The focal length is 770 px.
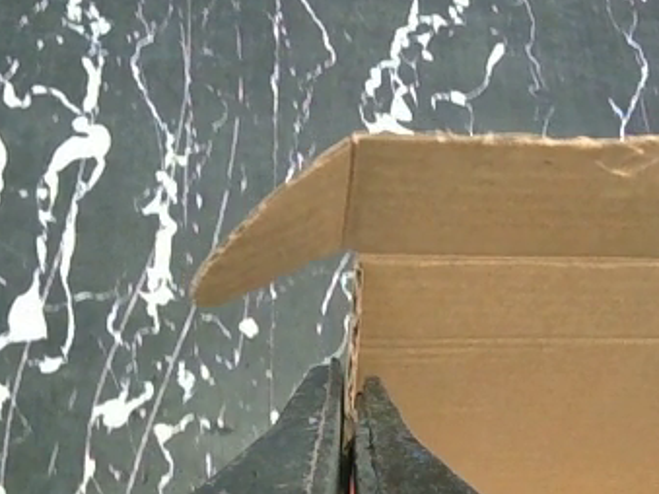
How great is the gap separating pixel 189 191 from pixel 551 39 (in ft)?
0.60

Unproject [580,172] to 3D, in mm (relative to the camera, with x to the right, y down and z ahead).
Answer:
(41, -12, 125)

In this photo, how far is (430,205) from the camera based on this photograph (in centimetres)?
13.1

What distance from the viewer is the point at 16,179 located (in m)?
0.30

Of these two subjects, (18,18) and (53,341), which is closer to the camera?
(53,341)

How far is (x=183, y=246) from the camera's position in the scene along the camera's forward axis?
11.72 inches

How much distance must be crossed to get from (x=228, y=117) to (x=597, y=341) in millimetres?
206

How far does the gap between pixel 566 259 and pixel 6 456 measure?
20.6cm

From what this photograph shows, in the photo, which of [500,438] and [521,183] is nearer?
[521,183]

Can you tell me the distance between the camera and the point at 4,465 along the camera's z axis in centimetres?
25.7

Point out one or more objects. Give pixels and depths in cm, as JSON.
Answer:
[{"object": "lid panel", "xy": [624, 312], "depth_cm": 15.0}]

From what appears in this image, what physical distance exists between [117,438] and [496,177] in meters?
0.19

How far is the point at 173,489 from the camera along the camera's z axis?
0.848 ft

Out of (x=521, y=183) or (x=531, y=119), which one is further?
(x=531, y=119)

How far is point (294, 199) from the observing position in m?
0.13

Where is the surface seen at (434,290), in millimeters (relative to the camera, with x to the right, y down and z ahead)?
(20, 9, 147)

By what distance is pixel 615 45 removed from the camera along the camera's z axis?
14.28 inches

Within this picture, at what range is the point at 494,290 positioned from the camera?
0.15m
